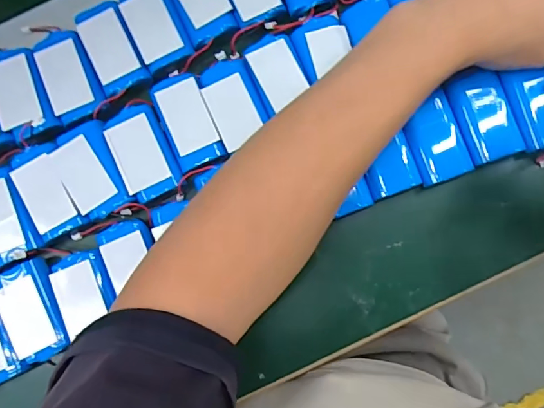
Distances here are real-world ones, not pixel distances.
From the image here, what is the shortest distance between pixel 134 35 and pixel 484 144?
26.1cm

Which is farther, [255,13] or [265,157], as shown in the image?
[255,13]

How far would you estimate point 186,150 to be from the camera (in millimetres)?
305

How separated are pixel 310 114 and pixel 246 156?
1.73 inches

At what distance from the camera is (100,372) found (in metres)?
0.20

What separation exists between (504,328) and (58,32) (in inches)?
39.77

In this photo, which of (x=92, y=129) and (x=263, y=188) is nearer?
(x=263, y=188)

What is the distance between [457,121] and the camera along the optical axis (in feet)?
0.98

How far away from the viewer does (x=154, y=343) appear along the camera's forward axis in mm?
210

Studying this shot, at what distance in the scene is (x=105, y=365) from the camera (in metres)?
0.20

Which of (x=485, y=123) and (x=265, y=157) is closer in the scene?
(x=265, y=157)

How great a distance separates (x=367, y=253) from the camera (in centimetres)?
30.9

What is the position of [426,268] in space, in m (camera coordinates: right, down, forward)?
(0.110, 0.046, 0.304)

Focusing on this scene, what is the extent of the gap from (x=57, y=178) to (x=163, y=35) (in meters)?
0.13

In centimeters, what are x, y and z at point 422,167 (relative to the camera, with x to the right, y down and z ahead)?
(10.5, -2.5, 29.9)

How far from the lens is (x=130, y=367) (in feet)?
0.66

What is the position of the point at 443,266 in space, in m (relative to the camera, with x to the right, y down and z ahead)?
(0.122, 0.044, 0.303)

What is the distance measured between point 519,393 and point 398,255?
2.865 ft

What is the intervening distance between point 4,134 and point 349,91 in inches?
9.78

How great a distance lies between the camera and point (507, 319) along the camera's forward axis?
0.95m

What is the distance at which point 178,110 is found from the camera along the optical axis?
1.001 ft
